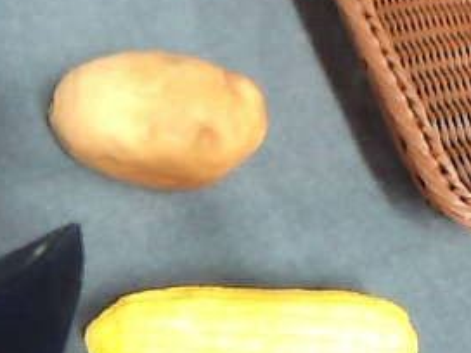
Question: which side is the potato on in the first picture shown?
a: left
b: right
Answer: a

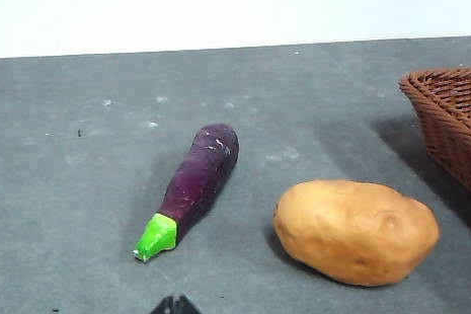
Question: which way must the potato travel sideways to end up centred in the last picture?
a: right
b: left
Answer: b

